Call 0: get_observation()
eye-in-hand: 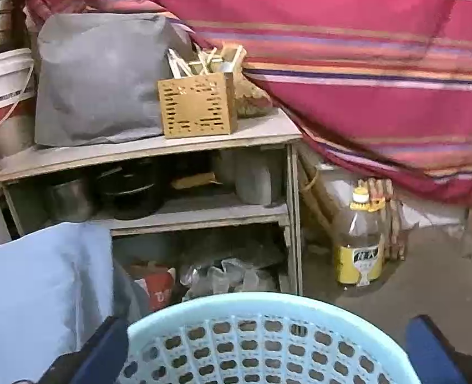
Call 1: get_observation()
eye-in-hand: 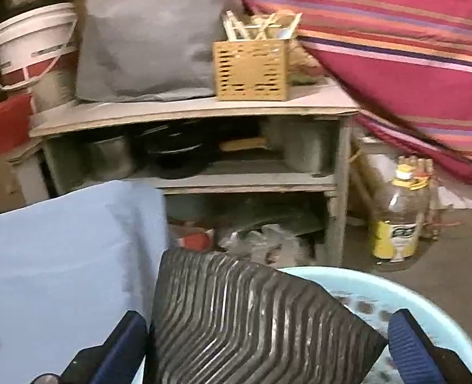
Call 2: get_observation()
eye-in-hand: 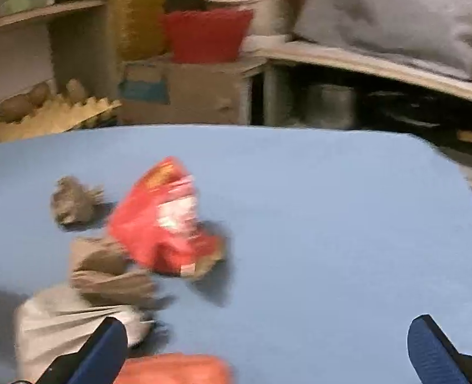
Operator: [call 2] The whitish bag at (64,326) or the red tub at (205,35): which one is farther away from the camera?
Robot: The red tub
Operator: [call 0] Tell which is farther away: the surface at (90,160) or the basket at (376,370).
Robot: The surface at (90,160)
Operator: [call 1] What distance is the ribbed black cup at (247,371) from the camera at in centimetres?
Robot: 9 cm
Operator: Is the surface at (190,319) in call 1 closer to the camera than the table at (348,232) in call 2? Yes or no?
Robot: Yes
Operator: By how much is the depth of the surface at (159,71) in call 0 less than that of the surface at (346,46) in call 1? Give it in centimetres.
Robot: 16 cm
